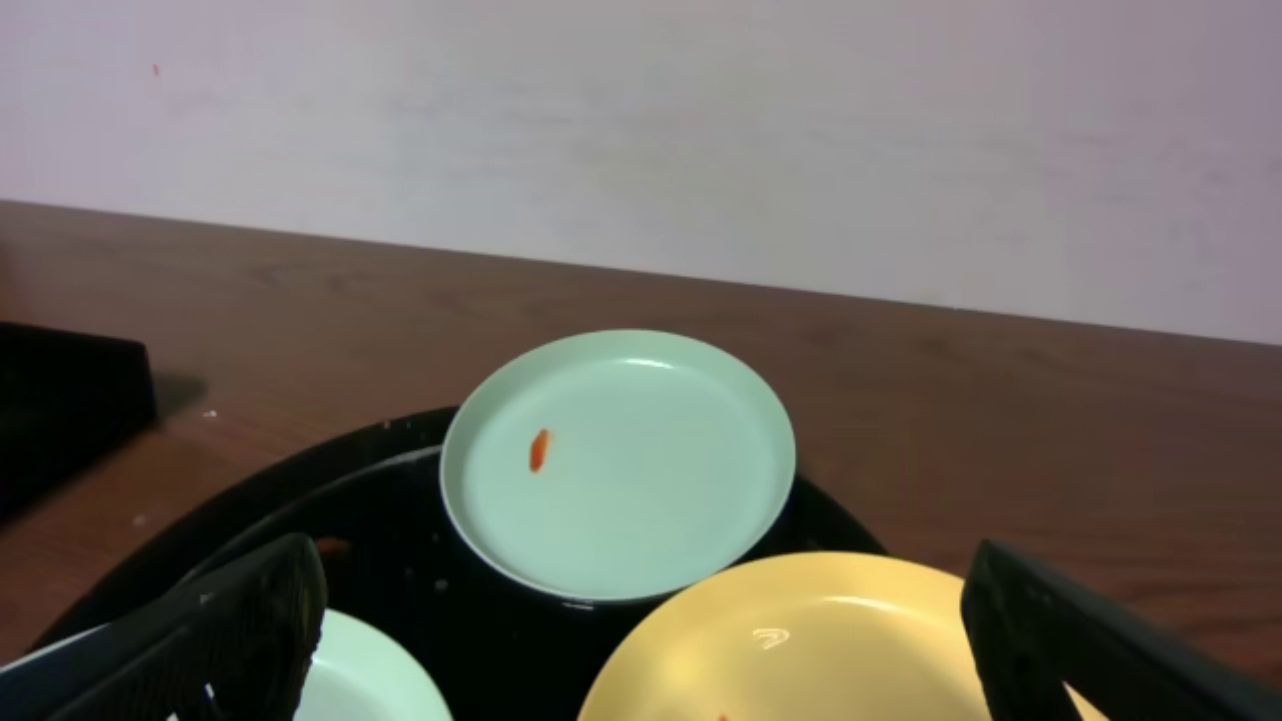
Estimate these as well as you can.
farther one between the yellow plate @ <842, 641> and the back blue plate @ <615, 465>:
the back blue plate
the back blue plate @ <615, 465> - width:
0.183 m
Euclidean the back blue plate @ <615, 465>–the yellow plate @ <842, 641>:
0.145 m
